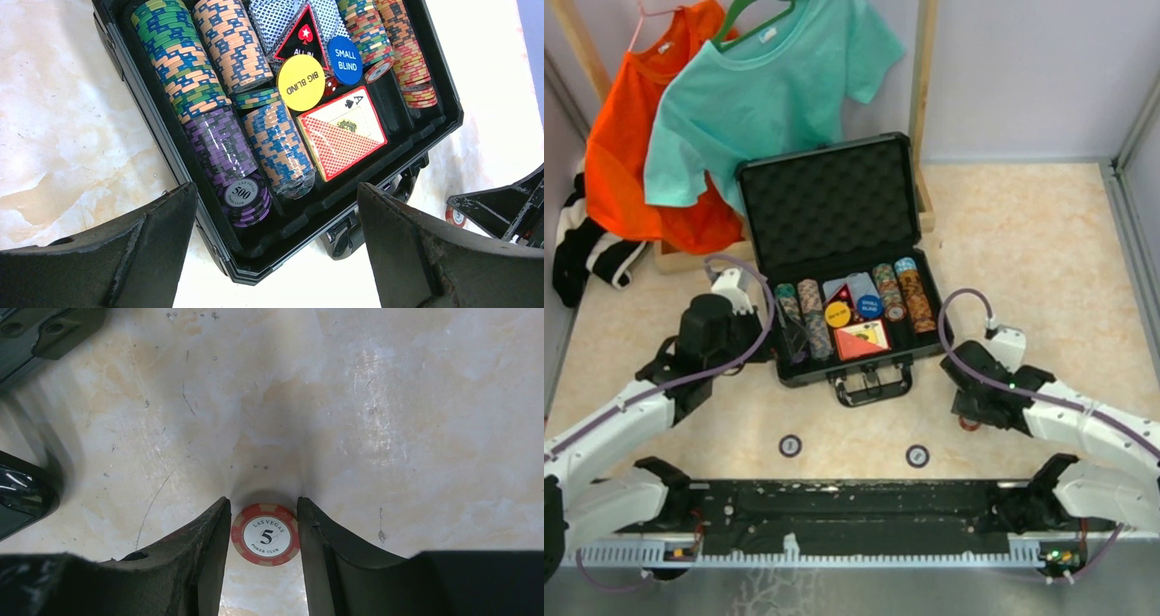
> Which of the two, the surface at (88, 18) or the surface at (416, 231), is further from the camera?
The surface at (88, 18)
> Is the chip rows at (186, 71) in excess of 30 cm from the lens? (Y/N)
N
> For this photo, is the surface at (215, 131) or the surface at (395, 260) closer to the camera?
The surface at (395, 260)
> is the surface at (267, 214) closer than 40 cm to the camera
(Y/N)
Y
> How far away does the surface at (52, 114) sit from the point where this was shot?
About 18.4 cm
